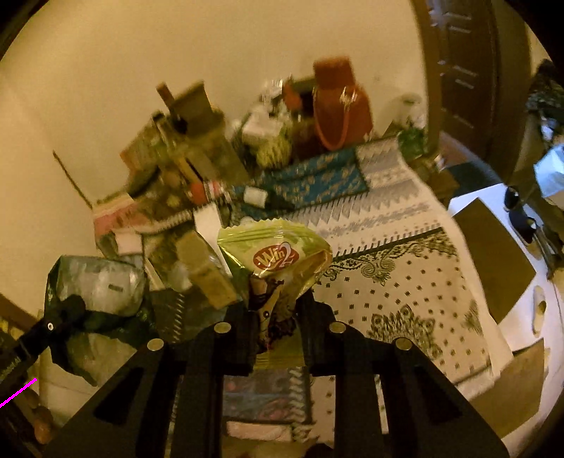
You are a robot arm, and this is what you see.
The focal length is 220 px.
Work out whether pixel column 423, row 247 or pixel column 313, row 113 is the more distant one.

Pixel column 313, row 113 sits farther back.

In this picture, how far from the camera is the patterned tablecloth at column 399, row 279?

Its depth is about 237 millimetres.

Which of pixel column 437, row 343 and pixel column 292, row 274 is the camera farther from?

Farther: pixel column 437, row 343

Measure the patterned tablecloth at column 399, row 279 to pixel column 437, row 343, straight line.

Straight line: 99 millimetres.

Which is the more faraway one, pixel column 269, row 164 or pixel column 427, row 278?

Looks like pixel column 269, row 164.

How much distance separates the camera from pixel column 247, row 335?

I'd estimate 75 millimetres.

